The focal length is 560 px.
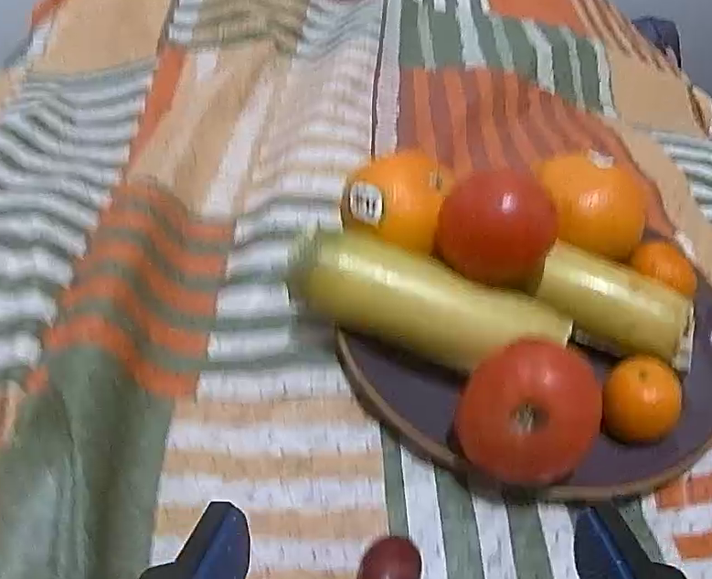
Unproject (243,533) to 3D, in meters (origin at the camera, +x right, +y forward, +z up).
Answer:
(-0.024, 0.104, -0.048)

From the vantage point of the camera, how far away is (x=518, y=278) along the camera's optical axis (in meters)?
0.21

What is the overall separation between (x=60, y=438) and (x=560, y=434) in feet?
0.54

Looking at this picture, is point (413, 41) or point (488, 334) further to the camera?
point (413, 41)

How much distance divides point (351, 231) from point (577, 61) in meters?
0.36

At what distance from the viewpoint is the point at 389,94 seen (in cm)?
37.8

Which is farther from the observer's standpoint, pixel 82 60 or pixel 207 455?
pixel 82 60

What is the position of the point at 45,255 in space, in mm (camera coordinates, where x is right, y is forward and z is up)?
(-159, 256, 22)

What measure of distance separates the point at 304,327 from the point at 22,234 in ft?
0.54

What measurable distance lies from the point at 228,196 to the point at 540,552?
9.61 inches

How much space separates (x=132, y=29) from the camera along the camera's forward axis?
412mm

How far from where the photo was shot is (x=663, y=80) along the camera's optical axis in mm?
494

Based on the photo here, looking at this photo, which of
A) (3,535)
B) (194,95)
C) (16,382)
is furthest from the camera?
(194,95)

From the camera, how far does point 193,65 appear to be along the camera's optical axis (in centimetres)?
39.1

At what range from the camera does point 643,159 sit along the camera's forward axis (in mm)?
356

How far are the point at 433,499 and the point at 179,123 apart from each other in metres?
0.27

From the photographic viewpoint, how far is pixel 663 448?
190 millimetres

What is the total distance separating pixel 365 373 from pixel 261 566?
0.08m

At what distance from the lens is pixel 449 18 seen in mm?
470

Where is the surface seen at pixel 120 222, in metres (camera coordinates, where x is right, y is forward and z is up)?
(-0.113, 0.253, 0.034)

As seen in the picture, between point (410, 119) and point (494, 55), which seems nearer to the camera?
point (410, 119)

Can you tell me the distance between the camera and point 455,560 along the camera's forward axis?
0.554 ft

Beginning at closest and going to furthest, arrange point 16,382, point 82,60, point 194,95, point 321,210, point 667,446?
point 667,446
point 16,382
point 321,210
point 194,95
point 82,60
